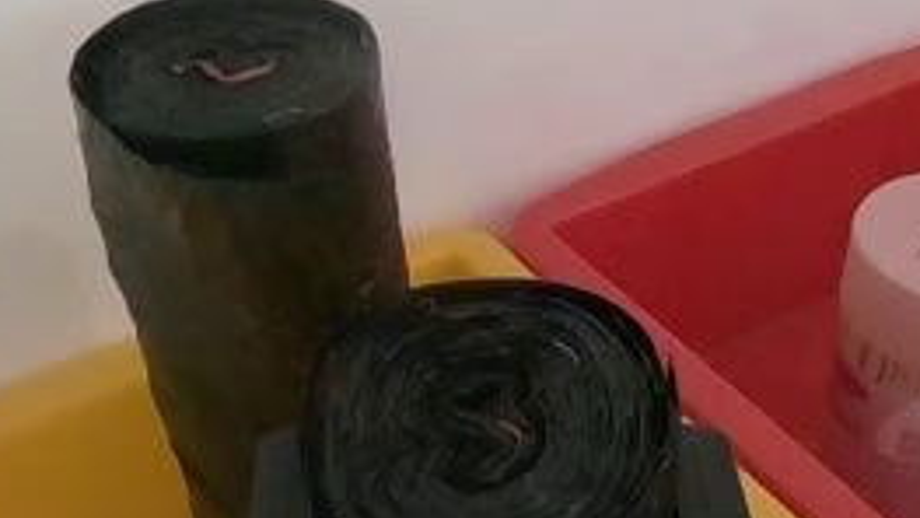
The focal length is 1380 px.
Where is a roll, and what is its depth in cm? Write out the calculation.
Pixel: (229, 99)
Endpoints: (122, 297), (401, 247)
Size in pixels = sqrt((401 - 122)^2 + (297 - 247)^2) = 283 px
True size ≈ 4.6 cm
Depth = focal length * true size / size in pixels = 1380 * 4.6 / 283 = 22.4 cm
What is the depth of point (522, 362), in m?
0.166
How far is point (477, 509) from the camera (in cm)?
15.6
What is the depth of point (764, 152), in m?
0.370
